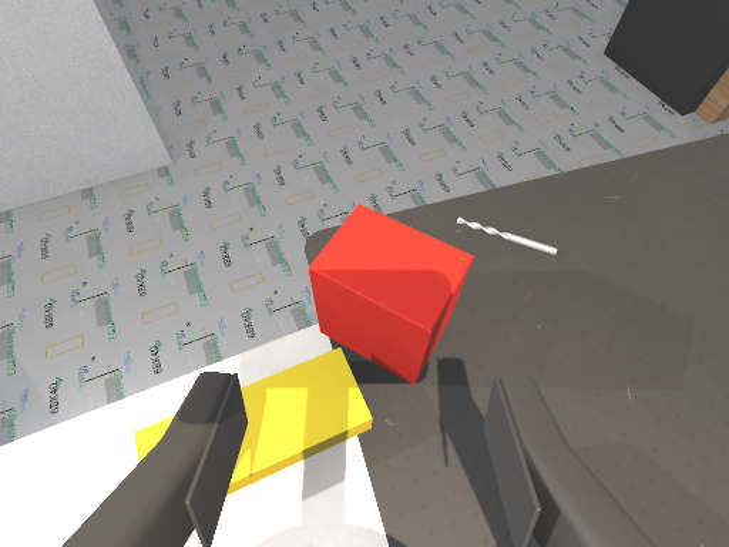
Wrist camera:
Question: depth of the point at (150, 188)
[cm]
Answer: The point at (150, 188) sits about 130.2 centimeters away.

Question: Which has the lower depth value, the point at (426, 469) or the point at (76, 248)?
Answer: The closer one is the point at (426, 469).

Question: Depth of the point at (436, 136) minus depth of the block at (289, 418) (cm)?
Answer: Roughly 127.0 centimeters farther from the camera.

